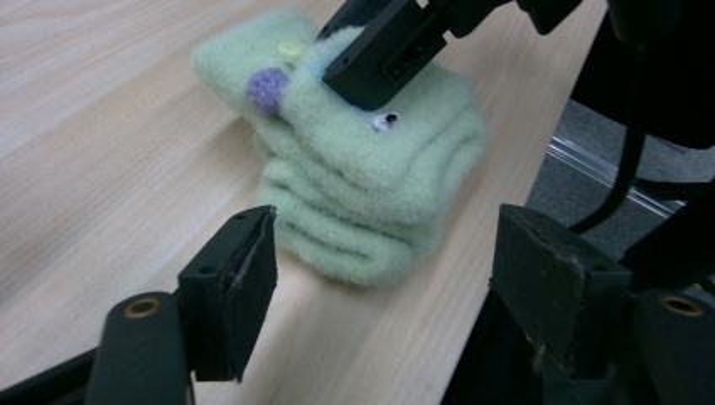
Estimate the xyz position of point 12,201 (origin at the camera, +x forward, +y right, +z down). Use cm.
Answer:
(13.6, -12.9, 0.0)

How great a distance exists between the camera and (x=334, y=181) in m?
0.130

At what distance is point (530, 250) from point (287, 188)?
0.086m

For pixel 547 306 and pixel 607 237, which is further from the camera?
pixel 607 237

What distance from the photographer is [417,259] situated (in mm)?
151

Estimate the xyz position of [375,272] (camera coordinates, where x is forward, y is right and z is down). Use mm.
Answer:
(135, 6, 26)

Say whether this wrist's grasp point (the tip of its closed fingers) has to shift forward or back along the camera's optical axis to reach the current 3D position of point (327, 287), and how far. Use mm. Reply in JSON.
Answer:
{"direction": "forward", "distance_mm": 30}

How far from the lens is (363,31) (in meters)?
0.125

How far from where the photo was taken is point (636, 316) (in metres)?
0.064

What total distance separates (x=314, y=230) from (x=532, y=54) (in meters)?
0.203

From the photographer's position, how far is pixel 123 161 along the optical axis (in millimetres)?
153

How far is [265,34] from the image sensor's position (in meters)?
0.145

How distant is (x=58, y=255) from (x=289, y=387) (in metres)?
0.095

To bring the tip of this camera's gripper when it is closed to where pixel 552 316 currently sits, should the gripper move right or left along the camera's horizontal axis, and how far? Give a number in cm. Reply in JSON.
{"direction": "right", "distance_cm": 3.1}

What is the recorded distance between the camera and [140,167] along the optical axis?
15.3cm

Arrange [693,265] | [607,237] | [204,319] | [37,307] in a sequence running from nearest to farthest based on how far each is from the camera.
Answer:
[204,319], [37,307], [693,265], [607,237]

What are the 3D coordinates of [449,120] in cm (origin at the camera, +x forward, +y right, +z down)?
(14.2, 3.6, -3.2)

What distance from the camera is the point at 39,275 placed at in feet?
0.412

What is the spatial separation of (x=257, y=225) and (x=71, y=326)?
0.281ft

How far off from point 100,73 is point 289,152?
0.368 ft

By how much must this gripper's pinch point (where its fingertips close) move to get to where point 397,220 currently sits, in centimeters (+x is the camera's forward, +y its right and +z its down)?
(1.5, 0.4, -0.1)

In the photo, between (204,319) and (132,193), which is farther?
(132,193)

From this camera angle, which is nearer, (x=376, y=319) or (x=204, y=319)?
(x=204, y=319)

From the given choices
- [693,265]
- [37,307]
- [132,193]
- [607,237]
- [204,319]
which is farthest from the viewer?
[607,237]

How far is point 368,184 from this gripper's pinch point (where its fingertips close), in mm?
18

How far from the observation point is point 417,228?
0.136m

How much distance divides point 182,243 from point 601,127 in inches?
52.97
